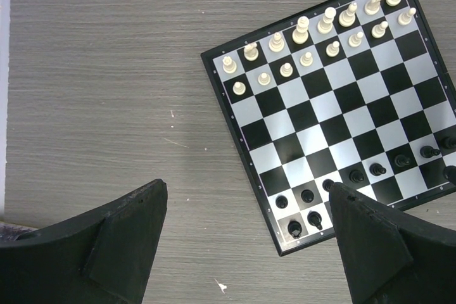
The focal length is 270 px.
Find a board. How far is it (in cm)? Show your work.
Pixel: (363, 107)
Edges: (240, 155), (448, 74)
Span in the image = sqrt((448 - 240)^2 + (155 - 74)^2) = 223 px
Real span ≈ 28.0 cm
Depth = focal length * real span / span in the image = 270 * 28.0 / 223 = 33.9 cm
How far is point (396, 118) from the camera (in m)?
0.340
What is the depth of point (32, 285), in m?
0.059
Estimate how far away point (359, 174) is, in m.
0.338
